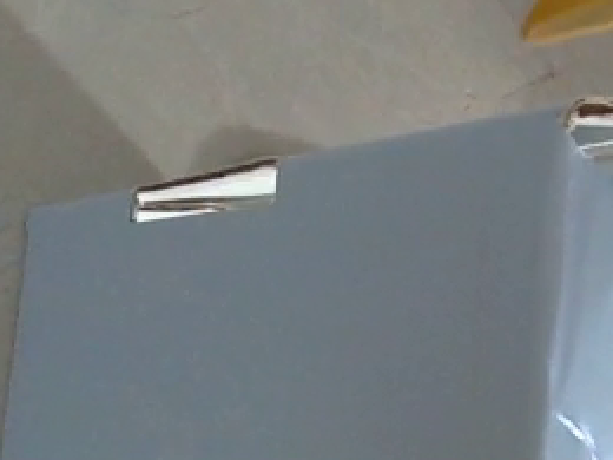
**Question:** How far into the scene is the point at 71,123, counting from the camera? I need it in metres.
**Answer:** 0.193 metres

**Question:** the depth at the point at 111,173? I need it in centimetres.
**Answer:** 19.6 centimetres

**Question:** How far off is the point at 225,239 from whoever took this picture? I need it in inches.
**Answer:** 4.7 inches

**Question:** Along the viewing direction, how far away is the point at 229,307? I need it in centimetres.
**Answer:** 11.6 centimetres

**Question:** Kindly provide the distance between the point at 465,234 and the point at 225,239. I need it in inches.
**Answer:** 1.7 inches

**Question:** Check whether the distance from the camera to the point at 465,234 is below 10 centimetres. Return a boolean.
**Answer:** true

